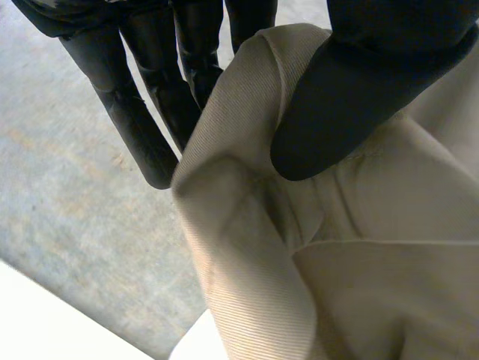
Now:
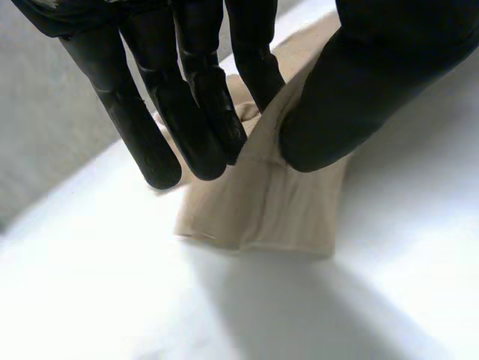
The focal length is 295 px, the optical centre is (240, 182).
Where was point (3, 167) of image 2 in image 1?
[162, 305]
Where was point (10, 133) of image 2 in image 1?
[166, 275]
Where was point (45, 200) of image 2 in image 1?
[195, 329]
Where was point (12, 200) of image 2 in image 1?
[169, 332]
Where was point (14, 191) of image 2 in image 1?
[171, 324]
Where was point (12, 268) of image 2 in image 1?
out of view
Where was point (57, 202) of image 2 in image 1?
[207, 331]
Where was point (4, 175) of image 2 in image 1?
[163, 312]
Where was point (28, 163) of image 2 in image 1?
[179, 298]
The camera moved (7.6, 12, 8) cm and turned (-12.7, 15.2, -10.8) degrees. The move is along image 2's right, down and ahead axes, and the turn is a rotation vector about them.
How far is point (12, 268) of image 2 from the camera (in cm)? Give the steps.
In image 1: out of view, so can't triangulate
Estimated depth ≈ 53.1 cm
